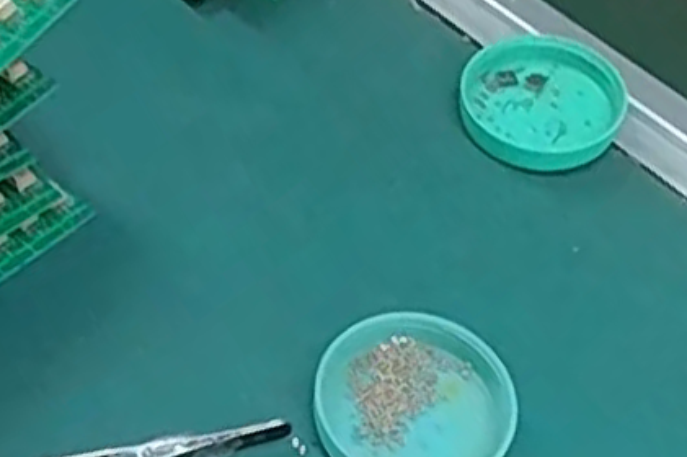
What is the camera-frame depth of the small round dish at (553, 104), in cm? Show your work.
Edge pixels: (457, 104), (627, 104)
Physical span across the line of sight ≈ 7.2 cm
Span in pixels = 627 − 457 = 170 px
Focal length ≈ 1030 px
Depth = focal length × physical span ÷ span in pixels = 1030 × 7.2 ÷ 170 = 43.6 cm
